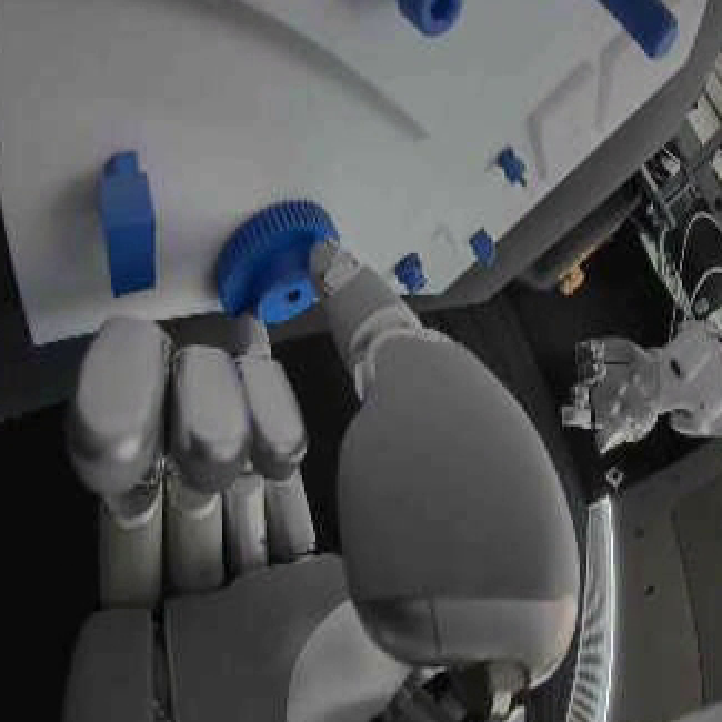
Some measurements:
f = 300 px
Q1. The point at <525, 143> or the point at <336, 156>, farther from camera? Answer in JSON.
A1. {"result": "point at <525, 143>"}

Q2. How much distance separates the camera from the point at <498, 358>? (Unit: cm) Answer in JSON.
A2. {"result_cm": 182.0}

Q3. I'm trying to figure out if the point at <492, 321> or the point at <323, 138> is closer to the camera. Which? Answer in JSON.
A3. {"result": "point at <323, 138>"}

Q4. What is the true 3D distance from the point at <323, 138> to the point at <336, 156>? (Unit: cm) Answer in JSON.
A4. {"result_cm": 1.2}

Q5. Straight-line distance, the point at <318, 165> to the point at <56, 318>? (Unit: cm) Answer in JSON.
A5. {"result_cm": 11.9}

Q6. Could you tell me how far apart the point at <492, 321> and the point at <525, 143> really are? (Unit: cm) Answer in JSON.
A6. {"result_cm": 193.5}

